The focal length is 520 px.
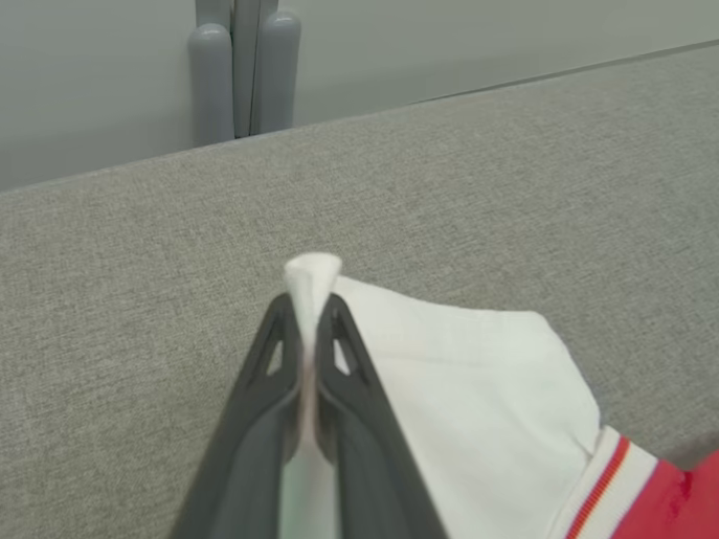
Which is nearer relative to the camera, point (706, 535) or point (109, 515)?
point (109, 515)

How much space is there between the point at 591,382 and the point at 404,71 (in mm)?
515

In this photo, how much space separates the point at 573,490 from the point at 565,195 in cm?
13.5

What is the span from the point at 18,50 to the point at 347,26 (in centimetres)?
31.0

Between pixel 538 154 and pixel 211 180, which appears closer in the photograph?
pixel 211 180

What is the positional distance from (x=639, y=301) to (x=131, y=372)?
19.4 cm

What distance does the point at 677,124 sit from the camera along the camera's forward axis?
298 mm

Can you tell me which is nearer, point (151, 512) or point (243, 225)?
point (151, 512)

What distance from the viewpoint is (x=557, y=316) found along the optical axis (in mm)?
201

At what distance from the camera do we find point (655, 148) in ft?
0.918

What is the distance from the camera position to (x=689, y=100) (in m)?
0.317

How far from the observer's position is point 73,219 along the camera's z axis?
191mm

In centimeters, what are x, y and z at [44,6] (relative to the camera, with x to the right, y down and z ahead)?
(-23.6, -20.1, 35.4)

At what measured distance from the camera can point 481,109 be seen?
0.290 m

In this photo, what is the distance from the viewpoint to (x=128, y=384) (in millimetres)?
154

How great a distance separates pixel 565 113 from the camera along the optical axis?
29.3cm

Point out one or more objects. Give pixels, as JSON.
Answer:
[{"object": "white sleeve", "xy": [469, 382]}]

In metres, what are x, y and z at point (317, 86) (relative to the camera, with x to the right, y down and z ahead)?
(-0.045, -0.209, 0.573)
